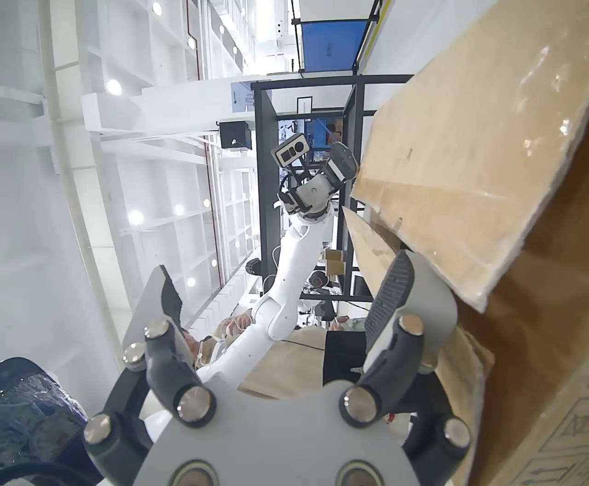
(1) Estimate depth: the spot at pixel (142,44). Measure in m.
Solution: 2.955
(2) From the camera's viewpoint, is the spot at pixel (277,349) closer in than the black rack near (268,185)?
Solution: no
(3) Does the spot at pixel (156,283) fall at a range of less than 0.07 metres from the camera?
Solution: no
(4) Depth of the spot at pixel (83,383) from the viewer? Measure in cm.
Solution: 257.8
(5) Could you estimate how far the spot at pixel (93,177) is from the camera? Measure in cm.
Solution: 249.1
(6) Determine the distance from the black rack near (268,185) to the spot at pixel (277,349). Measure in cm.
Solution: 70.6
